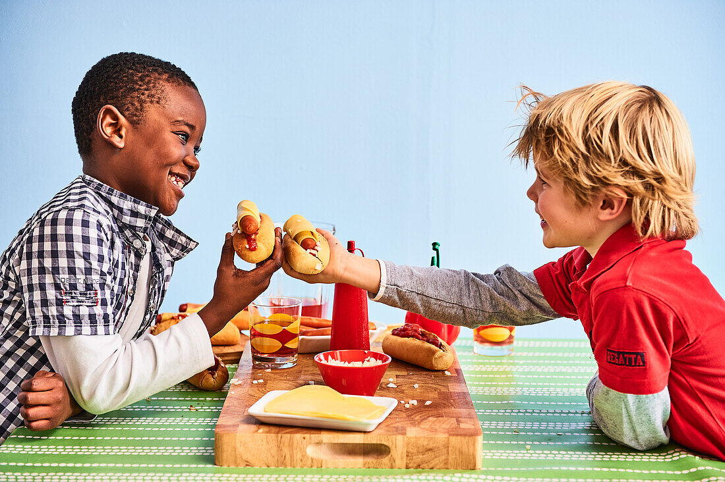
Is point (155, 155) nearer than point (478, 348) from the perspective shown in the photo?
Yes

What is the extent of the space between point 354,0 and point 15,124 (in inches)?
61.3

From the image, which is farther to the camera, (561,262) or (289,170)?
(289,170)

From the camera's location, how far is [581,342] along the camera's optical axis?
1.52m

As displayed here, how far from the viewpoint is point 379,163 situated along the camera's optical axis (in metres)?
2.79

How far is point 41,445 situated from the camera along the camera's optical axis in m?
0.83

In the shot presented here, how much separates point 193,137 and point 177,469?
0.58 meters

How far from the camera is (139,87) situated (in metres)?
1.04

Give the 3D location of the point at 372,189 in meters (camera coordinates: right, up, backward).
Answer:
(0.04, 0.23, -2.80)

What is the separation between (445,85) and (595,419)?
6.95 ft

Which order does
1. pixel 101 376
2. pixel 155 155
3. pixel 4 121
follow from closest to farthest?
pixel 101 376
pixel 155 155
pixel 4 121

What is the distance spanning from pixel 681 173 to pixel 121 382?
86 centimetres

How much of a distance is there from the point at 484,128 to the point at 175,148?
78.6 inches

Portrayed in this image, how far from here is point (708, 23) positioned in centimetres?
269

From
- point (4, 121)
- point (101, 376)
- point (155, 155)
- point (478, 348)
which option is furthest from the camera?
point (4, 121)

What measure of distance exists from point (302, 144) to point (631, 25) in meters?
1.53

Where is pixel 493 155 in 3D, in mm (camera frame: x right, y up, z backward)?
(596, 392, -2830)

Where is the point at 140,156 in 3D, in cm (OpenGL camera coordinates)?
(-37, 14, -104)

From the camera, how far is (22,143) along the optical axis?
8.80ft

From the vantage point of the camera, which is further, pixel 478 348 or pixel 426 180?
pixel 426 180

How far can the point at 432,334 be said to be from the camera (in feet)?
3.88

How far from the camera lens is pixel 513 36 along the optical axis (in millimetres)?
2744

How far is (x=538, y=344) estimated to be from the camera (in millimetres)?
1513
